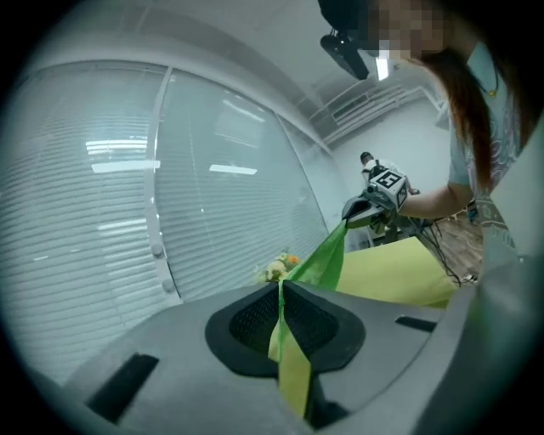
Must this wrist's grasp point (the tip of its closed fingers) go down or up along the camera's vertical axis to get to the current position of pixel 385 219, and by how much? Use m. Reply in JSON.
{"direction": "up", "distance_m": 0.048}

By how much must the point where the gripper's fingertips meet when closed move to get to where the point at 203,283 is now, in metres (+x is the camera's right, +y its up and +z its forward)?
(-0.220, -0.141, 0.214)

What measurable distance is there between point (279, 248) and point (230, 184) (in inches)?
13.96

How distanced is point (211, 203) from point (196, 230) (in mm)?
111

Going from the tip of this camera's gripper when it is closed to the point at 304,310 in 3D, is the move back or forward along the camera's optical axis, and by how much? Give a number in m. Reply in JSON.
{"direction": "back", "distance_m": 0.032}

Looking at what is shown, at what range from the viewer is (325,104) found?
2001mm

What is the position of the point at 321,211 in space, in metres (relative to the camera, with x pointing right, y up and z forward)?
(0.400, 0.046, 1.074)

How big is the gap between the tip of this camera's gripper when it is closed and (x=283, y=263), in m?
0.41

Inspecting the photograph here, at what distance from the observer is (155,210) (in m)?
0.28

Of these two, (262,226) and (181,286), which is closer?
(181,286)

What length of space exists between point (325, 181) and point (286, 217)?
1077mm

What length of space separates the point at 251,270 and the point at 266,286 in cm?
38.6

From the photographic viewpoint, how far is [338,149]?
272.2 cm

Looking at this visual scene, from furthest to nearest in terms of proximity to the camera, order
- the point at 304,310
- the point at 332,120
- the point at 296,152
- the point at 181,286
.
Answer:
the point at 332,120
the point at 296,152
the point at 181,286
the point at 304,310

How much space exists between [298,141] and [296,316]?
1.57m

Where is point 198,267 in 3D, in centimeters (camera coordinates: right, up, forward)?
(-22.6, -14.7, 33.0)

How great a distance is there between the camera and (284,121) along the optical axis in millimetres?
1248

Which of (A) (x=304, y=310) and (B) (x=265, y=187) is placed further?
(B) (x=265, y=187)

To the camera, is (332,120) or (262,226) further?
(332,120)

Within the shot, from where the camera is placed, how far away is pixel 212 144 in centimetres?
49.8

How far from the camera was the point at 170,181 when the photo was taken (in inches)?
13.23

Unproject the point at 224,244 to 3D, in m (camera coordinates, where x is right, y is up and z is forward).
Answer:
(-0.172, -0.092, 0.413)

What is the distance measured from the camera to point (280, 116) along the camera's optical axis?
48.58 inches

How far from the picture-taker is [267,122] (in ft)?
3.12

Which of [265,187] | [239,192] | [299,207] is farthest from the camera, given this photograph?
[299,207]

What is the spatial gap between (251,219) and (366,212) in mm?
410

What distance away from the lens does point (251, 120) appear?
31.02 inches
